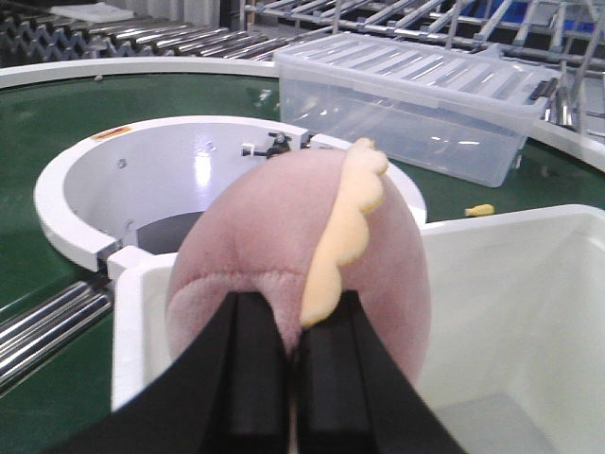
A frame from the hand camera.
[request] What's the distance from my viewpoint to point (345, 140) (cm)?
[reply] The camera is 107.7 cm from point (345, 140).
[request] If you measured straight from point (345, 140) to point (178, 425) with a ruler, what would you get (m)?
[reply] Roughly 1.034 m.
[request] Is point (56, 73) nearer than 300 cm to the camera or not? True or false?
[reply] true
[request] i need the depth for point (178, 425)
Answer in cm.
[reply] Estimated at 7.1 cm.
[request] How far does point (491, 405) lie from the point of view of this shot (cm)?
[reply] Depth: 47.7 cm.
